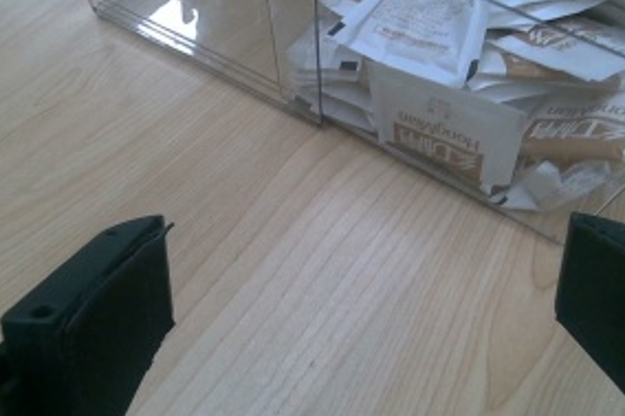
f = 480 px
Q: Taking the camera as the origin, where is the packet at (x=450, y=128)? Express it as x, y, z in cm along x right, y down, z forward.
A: [5.8, -3.5, 20.1]
